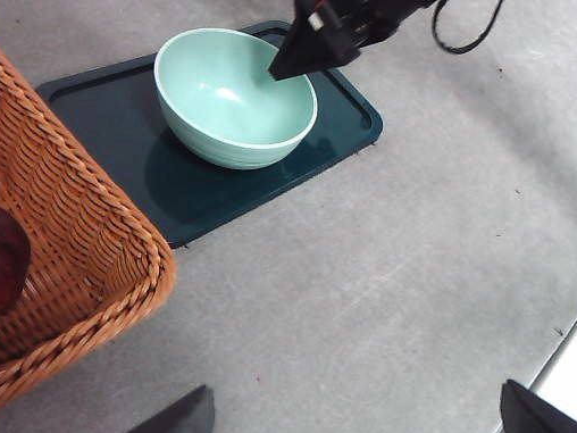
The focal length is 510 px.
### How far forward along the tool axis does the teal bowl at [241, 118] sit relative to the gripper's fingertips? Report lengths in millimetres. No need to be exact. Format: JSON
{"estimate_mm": 361}

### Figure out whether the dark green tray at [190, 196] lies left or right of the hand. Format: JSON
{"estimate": "left"}

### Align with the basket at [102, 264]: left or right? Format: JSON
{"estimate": "left"}

